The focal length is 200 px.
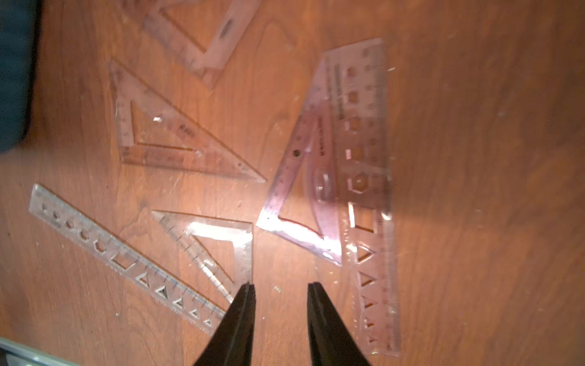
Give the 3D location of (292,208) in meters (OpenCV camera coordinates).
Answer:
(0.005, 0.018, 0.147)

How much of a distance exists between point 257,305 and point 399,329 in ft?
0.367

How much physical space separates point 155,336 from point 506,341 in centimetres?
29.2

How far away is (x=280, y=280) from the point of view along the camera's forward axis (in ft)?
0.533

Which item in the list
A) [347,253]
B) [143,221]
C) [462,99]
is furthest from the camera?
[143,221]

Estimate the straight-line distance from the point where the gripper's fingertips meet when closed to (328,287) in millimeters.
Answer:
74

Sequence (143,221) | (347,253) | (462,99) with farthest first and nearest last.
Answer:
(143,221) → (347,253) → (462,99)

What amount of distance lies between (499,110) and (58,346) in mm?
449

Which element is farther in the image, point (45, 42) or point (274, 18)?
point (45, 42)

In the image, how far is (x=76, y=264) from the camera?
19.8 centimetres

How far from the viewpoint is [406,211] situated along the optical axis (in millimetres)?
135

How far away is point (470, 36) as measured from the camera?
0.358 ft

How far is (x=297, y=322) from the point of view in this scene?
169mm

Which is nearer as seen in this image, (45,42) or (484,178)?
(484,178)

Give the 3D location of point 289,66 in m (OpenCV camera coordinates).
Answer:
(0.003, -0.066, 0.127)

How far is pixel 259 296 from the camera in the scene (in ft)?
0.557

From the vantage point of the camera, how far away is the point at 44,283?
21.2 cm

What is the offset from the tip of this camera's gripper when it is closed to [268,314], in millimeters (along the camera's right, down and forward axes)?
(-14, 54, 77)

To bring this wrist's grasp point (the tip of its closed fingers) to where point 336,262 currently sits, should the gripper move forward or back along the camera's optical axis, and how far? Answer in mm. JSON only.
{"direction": "forward", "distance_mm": 56}

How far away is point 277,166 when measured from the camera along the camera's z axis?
142 millimetres

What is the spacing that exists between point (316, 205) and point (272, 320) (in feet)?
0.338

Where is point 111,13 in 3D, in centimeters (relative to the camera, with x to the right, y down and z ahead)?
(-11.7, -10.5, 13.7)

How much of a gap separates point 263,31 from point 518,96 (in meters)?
0.147

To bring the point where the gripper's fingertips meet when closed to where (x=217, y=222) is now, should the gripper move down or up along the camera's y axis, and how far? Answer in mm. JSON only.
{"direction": "up", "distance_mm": 20}

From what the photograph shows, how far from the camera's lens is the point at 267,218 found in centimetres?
15.2

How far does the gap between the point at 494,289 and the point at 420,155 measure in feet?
0.332
